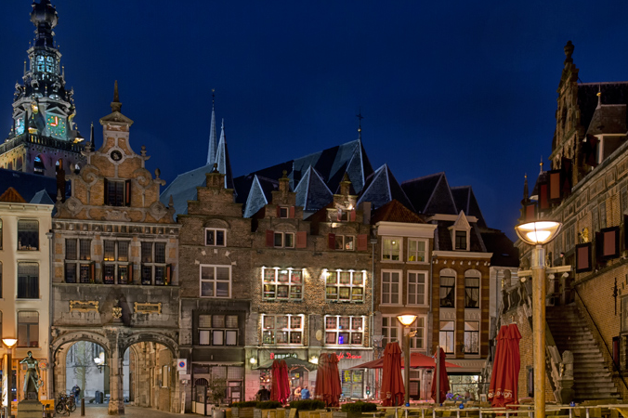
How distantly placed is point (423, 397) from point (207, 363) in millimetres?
11059

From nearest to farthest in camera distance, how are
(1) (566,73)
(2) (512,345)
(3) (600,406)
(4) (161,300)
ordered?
(3) (600,406) < (2) (512,345) < (1) (566,73) < (4) (161,300)

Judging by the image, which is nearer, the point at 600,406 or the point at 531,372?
the point at 600,406

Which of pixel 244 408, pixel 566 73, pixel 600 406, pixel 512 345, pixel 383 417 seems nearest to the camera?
pixel 600 406

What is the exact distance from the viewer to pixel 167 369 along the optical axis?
45393 millimetres

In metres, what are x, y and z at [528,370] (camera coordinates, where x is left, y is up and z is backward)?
(-7.39, -5.57, -32.34)

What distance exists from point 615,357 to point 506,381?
626 centimetres

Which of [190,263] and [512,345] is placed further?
[190,263]

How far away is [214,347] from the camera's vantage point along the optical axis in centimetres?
4386

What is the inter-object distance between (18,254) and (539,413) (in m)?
32.2

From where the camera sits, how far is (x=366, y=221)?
48286 millimetres

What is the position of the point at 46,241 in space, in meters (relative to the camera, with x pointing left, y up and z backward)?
(12.46, -1.55, -42.42)

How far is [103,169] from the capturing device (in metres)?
43.6

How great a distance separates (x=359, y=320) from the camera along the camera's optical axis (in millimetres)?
46624

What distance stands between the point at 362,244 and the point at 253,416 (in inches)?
718

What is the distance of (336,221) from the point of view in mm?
46579

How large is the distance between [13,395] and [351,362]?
1623 cm

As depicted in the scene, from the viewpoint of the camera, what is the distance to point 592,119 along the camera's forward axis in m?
33.5

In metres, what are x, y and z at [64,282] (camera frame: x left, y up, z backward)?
(11.59, -3.44, -42.32)

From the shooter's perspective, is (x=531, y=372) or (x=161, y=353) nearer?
(x=531, y=372)

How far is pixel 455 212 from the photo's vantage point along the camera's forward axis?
5068cm

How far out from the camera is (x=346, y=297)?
152 ft

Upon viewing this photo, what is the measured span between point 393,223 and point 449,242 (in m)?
3.63
